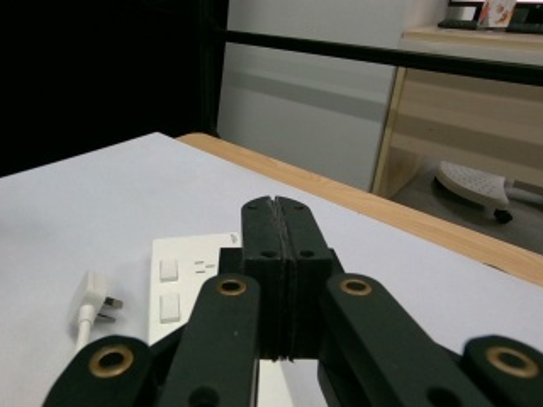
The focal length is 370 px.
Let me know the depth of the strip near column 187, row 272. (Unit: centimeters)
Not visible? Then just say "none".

Approximately 30.8 centimetres.

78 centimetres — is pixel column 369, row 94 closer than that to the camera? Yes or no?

no

